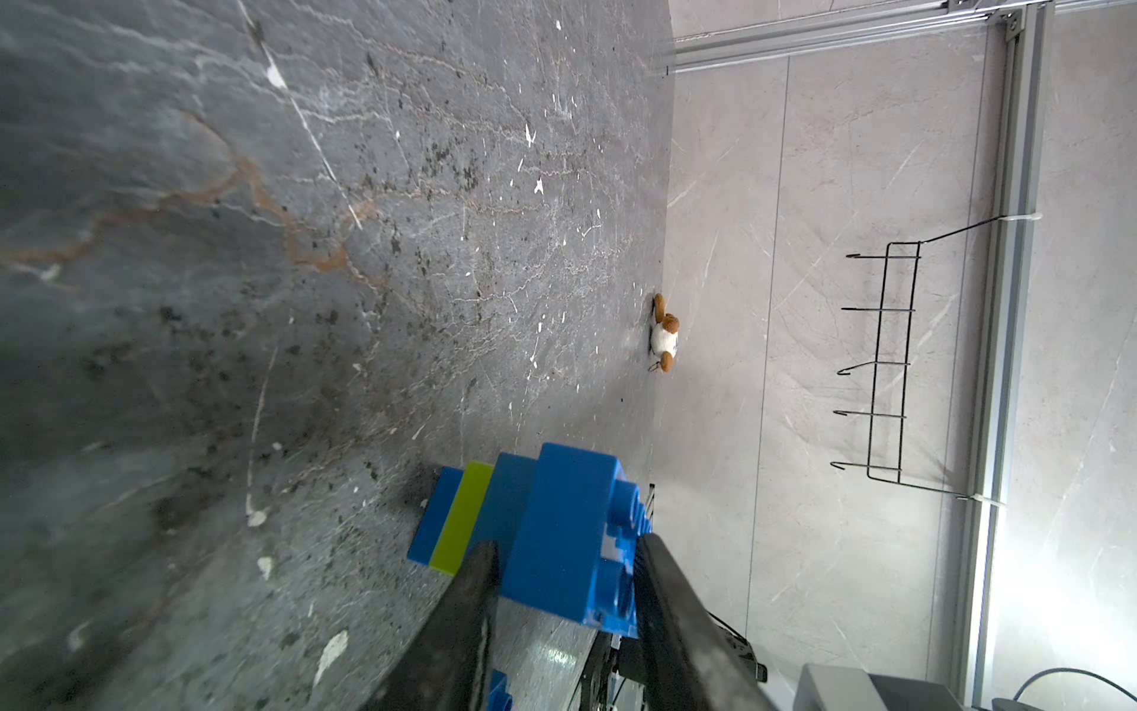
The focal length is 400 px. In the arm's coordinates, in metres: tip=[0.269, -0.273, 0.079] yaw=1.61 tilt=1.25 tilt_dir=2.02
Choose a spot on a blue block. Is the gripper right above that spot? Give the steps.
Blue block: at (436, 514)
Where the gripper would land: (567, 565)
Gap right in the picture ≈ 0.027 m, ignoring height (the point only appears left of the landing spot because of the viewpoint)
Gap up in the picture ≈ -0.011 m, ignoring height (the point only appears above the landing spot because of the viewpoint)
Picture right, in the arm's axes = (cos(yaw), sin(yaw)) = (cos(1.61), sin(1.61)) = (-0.039, 0.999)
Picture up, in the arm's axes = (-sin(yaw), cos(yaw)) = (-0.999, -0.039)
Move = gap right × picture right + gap up × picture up = 0.027 × (-0.039, 0.999) + (-0.011) × (-0.999, -0.039) = (0.010, 0.027) m
Target = tip + move = (0.269, -0.273) + (0.010, 0.027) = (0.279, -0.246) m
Length of the move = √(0.010² + 0.027²) = 0.029 m
Lined up (within 0.02 m)? 0.029 ≥ 0.02, so no
